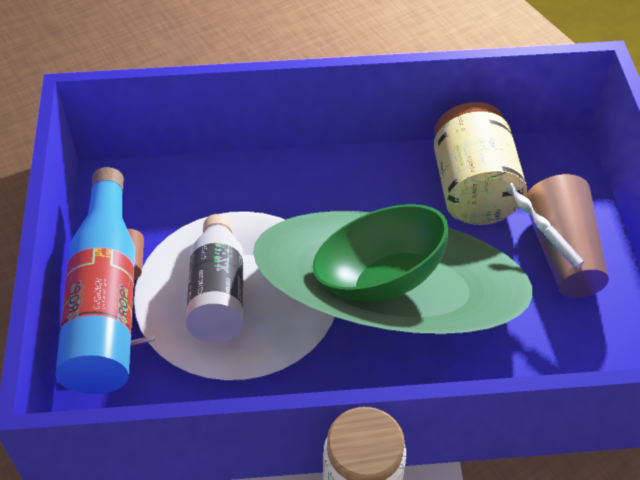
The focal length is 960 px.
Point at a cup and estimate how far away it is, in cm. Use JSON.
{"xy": [575, 228], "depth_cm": 92.4}
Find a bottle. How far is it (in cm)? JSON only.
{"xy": [215, 283], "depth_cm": 87.0}
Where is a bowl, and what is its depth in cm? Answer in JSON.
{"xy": [382, 253], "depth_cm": 89.5}
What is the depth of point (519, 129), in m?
1.08
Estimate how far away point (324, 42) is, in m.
1.19
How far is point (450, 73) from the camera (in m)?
1.01
